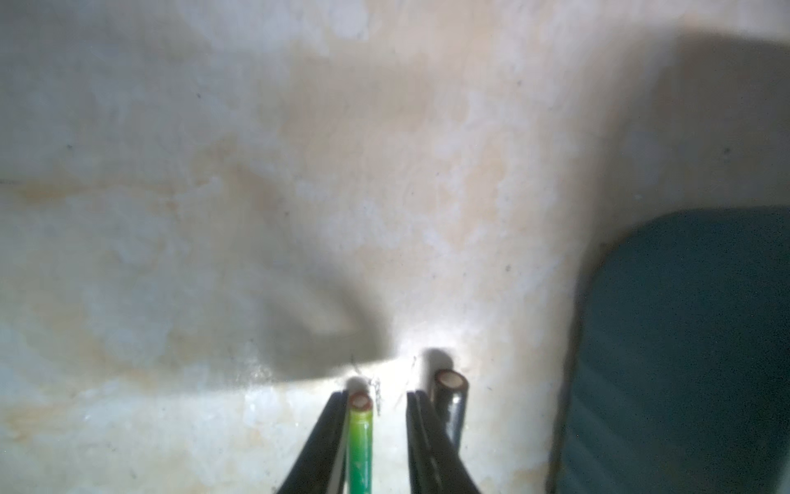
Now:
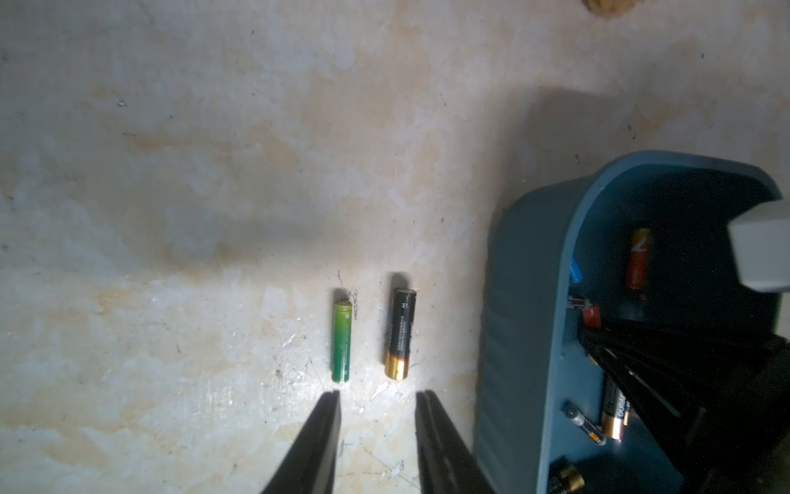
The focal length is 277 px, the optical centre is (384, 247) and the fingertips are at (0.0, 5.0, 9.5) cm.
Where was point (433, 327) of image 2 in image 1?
[490, 416]
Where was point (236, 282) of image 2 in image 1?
[203, 383]
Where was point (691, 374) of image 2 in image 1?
out of view
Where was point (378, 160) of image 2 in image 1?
[409, 186]
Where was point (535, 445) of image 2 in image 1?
out of view
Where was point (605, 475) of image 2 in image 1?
out of view
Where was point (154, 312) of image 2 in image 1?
[92, 432]
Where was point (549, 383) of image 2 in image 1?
out of view
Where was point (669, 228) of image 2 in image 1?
out of view
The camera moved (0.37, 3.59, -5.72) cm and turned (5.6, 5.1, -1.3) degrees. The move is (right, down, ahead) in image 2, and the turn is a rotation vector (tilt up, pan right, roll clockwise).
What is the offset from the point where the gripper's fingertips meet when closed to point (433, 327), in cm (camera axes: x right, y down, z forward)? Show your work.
Match in image 1: (490, 416)
Lens distortion: small
With the camera's turn undone = (490, 416) rotated by (-5.6, -5.1, 1.3) degrees = (464, 452)
Shift in y = 452 - 327 = 125 px
Pixels from centre = 452 - 247 = 205 px
Depth = (focal length · move down - pixels from centre · move ahead) / shift = (277 · 3.59 - 205 · (-5.72)) / 125 = (994.43 - (-1172.6)) / 125 = 2167.03 / 125 = 17.3 cm
Right of the camera ≈ 3.1 cm
Down from the camera ≈ 4.7 cm
Offset = (right, down, depth) - fingertips = (3.1, 4.7, 17.3) - (0.0, 5.0, 9.5) = (3.1, -0.3, 7.8) cm
Would the fingertips close on that exact spot? no
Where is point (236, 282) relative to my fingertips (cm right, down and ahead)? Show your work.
Match in image 1: (203, 383)
Lens distortion: small
With the camera's turn undone = (203, 383) rotated by (-5.6, -5.1, 1.3) degrees = (150, 424)
Shift in y = 424 - 282 = 142 px
Pixels from centre = 424 - 247 = 177 px
Depth = (focal length · move down - pixels from centre · move ahead) / shift = (277 · 3.59 - 177 · (-5.72)) / 142 = (994.43 - (-1012.44)) / 142 = 2006.87 / 142 = 14.1 cm
Right of the camera = (x - centre x) · depth / focal length = (236 - 384) · 14.1 / 277 = -7.5 cm
Down from the camera = (y - centre y) · depth / focal length = (282 - 247) · 14.1 / 277 = 1.8 cm
Offset = (right, down, depth) - fingertips = (-7.5, 1.8, 14.1) - (0.0, 5.0, 9.5) = (-7.5, -3.2, 4.6) cm
Would the fingertips close on that exact spot? no
